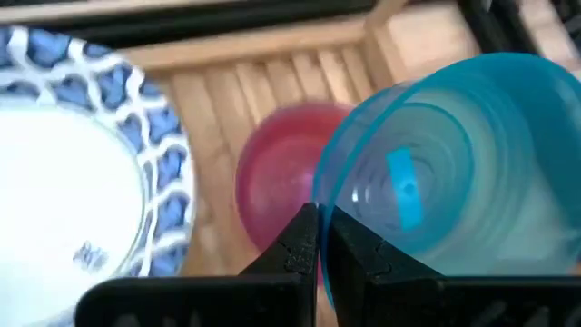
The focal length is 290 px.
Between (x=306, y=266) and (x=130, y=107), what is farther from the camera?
(x=130, y=107)

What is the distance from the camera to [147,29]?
215mm

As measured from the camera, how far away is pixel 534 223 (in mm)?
137

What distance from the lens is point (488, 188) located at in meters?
0.142

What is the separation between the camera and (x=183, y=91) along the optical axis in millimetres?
227

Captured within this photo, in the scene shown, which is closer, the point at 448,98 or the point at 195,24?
the point at 448,98

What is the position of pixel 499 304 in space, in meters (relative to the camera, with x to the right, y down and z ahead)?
(0.025, 0.017, 0.036)

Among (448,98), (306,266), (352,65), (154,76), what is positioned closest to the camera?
(306,266)

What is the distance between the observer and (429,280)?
0.038 m

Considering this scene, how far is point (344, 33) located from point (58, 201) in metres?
0.263

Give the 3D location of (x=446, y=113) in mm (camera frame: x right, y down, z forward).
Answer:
(67, -24, 129)

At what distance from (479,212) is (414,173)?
0.134ft

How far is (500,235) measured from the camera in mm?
140

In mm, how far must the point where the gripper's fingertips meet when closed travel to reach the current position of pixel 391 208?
43

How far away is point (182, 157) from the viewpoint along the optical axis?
0.161 m

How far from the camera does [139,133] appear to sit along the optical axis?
0.164 metres

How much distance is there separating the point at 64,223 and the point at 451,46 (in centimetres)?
40.3

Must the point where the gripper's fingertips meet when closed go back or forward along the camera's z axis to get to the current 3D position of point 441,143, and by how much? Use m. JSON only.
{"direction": "forward", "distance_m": 0.025}

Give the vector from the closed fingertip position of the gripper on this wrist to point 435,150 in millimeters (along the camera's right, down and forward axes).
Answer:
(55, -27, 25)

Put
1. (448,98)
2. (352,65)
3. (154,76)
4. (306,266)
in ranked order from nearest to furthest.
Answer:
(306,266), (448,98), (154,76), (352,65)

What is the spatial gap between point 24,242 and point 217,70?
16.8cm

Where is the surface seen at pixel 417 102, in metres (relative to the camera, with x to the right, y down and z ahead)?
(0.052, -0.027, 0.122)

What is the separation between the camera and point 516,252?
0.137 metres

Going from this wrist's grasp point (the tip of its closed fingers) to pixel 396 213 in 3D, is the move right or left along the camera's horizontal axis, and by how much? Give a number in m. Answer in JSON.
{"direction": "right", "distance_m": 0.037}

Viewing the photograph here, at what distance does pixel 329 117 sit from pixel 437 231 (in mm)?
99

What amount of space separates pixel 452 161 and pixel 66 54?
0.202 m
